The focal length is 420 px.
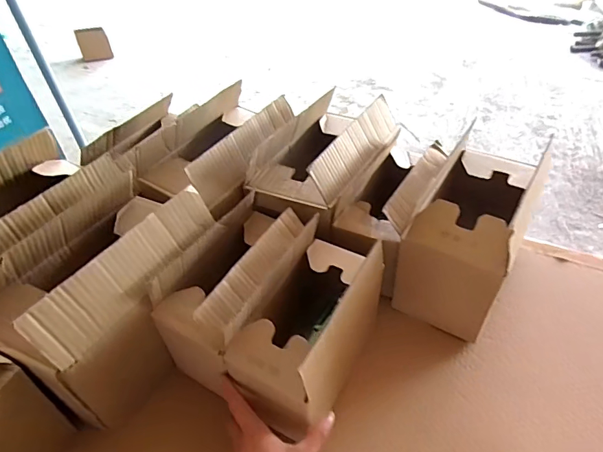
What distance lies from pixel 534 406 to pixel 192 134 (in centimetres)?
61.6

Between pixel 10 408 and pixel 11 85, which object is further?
pixel 11 85

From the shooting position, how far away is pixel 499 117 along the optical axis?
7.920 ft

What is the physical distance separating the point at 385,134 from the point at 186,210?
332mm

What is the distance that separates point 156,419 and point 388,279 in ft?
1.211

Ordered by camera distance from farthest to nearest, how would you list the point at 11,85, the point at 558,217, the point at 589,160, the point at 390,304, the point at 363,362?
1. the point at 589,160
2. the point at 558,217
3. the point at 11,85
4. the point at 390,304
5. the point at 363,362

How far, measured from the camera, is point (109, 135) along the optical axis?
65.1cm

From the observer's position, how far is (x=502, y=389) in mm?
535

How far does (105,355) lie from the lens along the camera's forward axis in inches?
17.86

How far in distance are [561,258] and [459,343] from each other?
10.01 inches

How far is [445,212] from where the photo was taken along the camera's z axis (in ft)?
1.667

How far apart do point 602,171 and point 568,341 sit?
1889mm

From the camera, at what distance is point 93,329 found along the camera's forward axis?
0.426 meters

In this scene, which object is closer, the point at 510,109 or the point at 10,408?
the point at 10,408

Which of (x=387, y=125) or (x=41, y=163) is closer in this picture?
(x=41, y=163)

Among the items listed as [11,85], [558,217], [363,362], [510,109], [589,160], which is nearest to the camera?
[363,362]

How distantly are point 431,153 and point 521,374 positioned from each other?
1.116ft

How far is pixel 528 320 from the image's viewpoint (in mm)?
594

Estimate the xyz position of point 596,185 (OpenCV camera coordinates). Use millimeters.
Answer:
(1478, -204, 1952)

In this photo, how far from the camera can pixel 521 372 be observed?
549mm

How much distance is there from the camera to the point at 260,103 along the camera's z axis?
2.689 metres

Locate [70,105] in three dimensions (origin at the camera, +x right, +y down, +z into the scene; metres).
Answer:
(-1.286, -0.680, 2.463)

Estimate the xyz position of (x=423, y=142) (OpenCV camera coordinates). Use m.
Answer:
(0.683, -0.471, 2.271)
